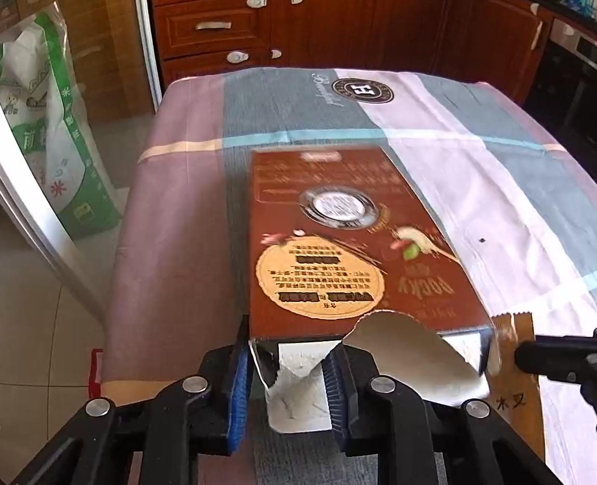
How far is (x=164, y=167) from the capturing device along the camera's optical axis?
0.807 feet

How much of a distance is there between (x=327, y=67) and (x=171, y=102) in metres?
1.030

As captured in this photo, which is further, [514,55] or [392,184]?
[514,55]

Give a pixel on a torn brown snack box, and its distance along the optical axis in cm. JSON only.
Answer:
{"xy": [342, 241], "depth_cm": 14.4}

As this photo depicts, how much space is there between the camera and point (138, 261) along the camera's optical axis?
185 millimetres

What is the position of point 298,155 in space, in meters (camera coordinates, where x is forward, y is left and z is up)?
(0.208, 0.000, 0.058)

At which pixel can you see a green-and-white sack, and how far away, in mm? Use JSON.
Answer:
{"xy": [51, 127], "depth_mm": 533}

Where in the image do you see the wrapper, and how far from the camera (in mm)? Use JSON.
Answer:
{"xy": [516, 376], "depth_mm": 125}

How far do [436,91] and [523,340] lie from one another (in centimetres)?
39.6

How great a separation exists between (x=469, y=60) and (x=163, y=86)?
125.3 centimetres

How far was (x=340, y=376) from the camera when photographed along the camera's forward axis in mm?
84

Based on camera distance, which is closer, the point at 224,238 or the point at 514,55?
the point at 224,238

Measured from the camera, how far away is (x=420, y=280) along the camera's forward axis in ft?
0.428

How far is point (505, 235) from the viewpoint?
223 millimetres

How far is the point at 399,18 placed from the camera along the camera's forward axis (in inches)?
40.14

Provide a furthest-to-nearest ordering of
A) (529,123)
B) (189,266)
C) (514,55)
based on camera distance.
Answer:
(514,55)
(529,123)
(189,266)

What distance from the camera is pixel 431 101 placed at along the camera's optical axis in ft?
1.225

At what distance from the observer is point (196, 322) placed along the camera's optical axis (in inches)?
6.45

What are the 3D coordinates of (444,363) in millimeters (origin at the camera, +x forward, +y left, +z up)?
(114, -60, -49)

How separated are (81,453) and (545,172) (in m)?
0.456

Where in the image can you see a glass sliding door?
(10,91)
